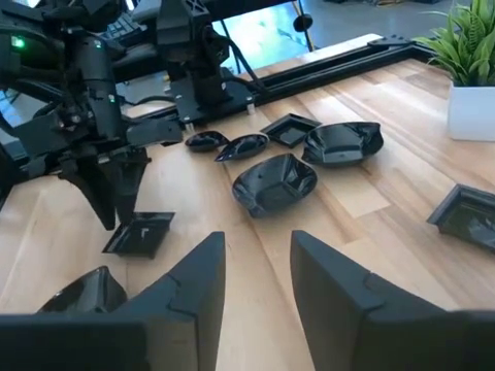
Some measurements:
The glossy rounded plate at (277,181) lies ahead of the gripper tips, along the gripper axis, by 24.7 cm.
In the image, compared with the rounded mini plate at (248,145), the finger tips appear lower.
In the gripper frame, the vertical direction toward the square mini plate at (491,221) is down.
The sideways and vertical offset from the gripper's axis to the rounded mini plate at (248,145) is 1.6 cm to the right and 5.2 cm down.
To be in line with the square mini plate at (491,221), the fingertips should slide 21.5 cm to the right.
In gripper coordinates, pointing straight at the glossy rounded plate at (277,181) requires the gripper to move down.
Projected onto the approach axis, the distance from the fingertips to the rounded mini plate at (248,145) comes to 35.6 cm.
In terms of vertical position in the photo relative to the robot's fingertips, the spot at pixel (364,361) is further down.
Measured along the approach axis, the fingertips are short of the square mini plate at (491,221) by 16.1 cm.
